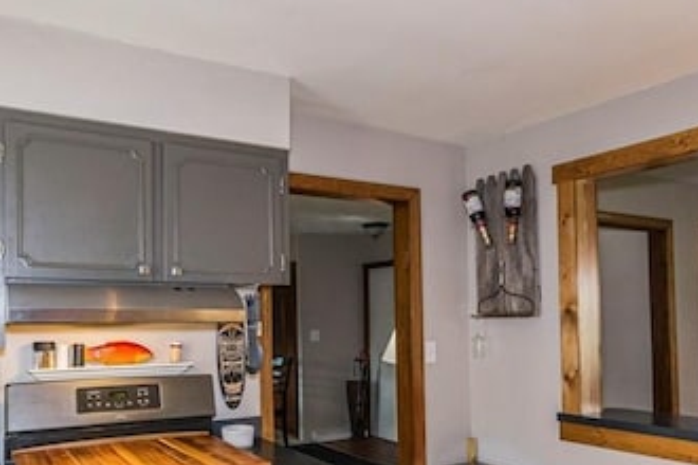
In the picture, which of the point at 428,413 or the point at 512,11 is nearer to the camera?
the point at 512,11

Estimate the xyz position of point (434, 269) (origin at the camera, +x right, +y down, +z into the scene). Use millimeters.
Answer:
(465, 221, 3490)

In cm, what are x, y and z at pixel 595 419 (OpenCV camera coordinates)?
(114, 88, 289)

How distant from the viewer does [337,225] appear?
6.50 metres

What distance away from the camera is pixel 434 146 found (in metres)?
3.61

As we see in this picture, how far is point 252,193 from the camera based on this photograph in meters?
2.48

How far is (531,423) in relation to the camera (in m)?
3.18

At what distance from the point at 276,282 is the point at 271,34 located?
2.99 feet

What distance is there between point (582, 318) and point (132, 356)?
2.07 meters

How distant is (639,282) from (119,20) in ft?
11.8

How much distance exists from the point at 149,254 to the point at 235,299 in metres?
0.36

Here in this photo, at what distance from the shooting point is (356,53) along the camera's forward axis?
8.06 feet

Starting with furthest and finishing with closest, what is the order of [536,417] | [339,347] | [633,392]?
[339,347] > [633,392] > [536,417]

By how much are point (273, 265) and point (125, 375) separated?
0.73 metres

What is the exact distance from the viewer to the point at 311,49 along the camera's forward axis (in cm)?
240

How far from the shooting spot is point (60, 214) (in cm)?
207

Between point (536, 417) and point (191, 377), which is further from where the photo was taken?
point (536, 417)

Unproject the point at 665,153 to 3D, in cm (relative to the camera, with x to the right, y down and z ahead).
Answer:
(132, -31, 280)

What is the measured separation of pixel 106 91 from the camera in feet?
7.31

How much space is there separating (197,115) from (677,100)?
1.98 metres

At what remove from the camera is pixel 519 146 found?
11.3 feet

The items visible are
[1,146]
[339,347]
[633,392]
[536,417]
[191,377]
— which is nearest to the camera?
[1,146]

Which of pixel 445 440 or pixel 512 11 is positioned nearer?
pixel 512 11
